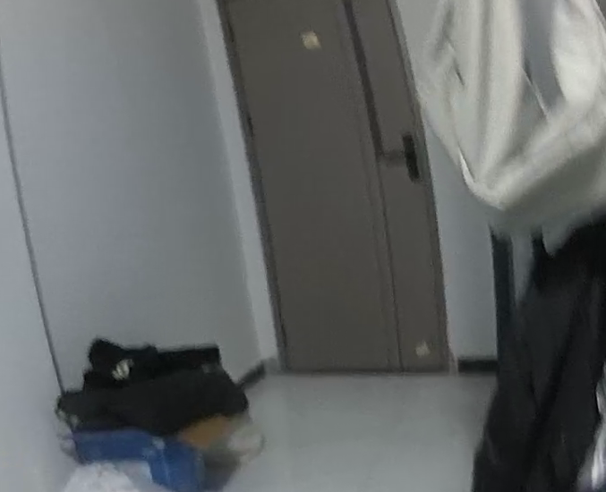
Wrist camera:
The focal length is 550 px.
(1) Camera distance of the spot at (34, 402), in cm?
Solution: 128cm, roughly.
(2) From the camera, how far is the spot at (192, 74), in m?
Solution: Its depth is about 2.48m.
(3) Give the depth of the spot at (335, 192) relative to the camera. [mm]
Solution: The depth is 2629mm.
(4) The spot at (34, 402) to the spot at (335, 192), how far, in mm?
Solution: Around 1723mm.
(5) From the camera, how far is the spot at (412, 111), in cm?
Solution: I'd say 247cm.
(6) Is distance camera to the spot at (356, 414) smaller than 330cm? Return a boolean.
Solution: true
